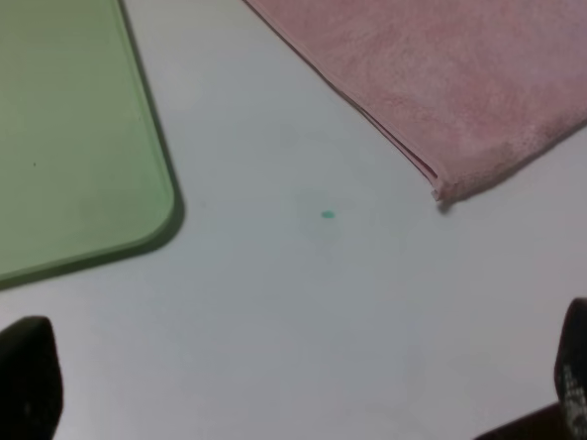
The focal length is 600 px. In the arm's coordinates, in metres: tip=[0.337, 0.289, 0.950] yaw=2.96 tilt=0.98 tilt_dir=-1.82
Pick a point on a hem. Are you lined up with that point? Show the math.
Hem: pixel (359, 108)
Where the gripper would land if lowered vertically: below the image
Gap right in the image ≈ 0.080 m
Gap up in the image ≈ 0.275 m
Image right, in the arm's axes = (cos(yaw), sin(yaw)) = (cos(2.96), sin(2.96)) = (-0.984, 0.181)
Image up, in the arm's axes = (-sin(yaw), cos(yaw)) = (-0.181, -0.984)
Move = gap right × image right + gap up × image up = 0.080 × (-0.984, 0.181) + 0.275 × (-0.181, -0.984) = (-0.128, -0.256) m
Target = tip + move = (0.337, 0.289) + (-0.128, -0.256) = (0.209, 0.033) m
Length of the move = √((-0.128)² + (-0.256)²) = 0.286 m
Lined up (within 0.02 m)? 0.286 ≥ 0.02, so no
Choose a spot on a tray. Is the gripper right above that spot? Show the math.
Tray: pixel (53, 113)
Where the gripper would land if lowered vertically: below the image
Gap right in the image ≈ -0.149 m
Gap up in the image ≈ 0.257 m
Image right, in the arm's axes = (cos(yaw), sin(yaw)) = (cos(2.96), sin(2.96)) = (-0.984, 0.181)
Image up, in the arm's axes = (-sin(yaw), cos(yaw)) = (-0.181, -0.984)
Move = gap right × image right + gap up × image up = -0.149 × (-0.984, 0.181) + 0.257 × (-0.181, -0.984) = (0.100, -0.280) m
Target = tip + move = (0.337, 0.289) + (0.100, -0.280) = (0.437, 0.009) m
Length of the move = √(0.100² + (-0.280)²) = 0.297 m
Lined up (within 0.02 m)? 0.297 ≥ 0.02, so no
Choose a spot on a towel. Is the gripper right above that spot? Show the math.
Towel: pixel (439, 54)
Where the gripper would land if lowered vertically: below the image
Gap right in the image ≈ 0.148 m
Gap up in the image ≈ 0.331 m
Image right, in the arm's axes = (cos(yaw), sin(yaw)) = (cos(2.96), sin(2.96)) = (-0.984, 0.181)
Image up, in the arm's axes = (-sin(yaw), cos(yaw)) = (-0.181, -0.984)
Move = gap right × image right + gap up × image up = 0.148 × (-0.984, 0.181) + 0.331 × (-0.181, -0.984) = (-0.206, -0.299) m
Target = tip + move = (0.337, 0.289) + (-0.206, -0.299) = (0.131, -0.010) m
Length of the move = √((-0.206)² + (-0.299)²) = 0.363 m
Lined up (within 0.02 m)? 0.363 ≥ 0.02, so no
